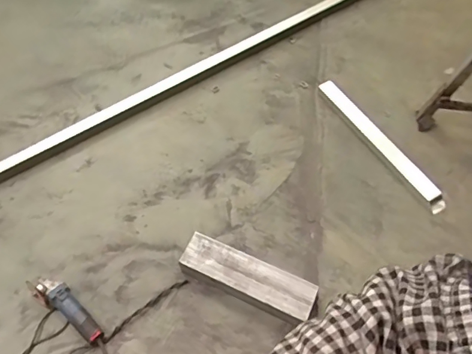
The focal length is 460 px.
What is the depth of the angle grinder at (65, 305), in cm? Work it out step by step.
Endpoints: (26, 282), (104, 347)
Physical span: about 31.2 cm
Span in the image = sqrt((104 - 26)^2 + (347 - 282)^2) = 102 px
Depth = focal length * physical span / span in the image = 460 * 31.2 / 102 = 140.7 cm
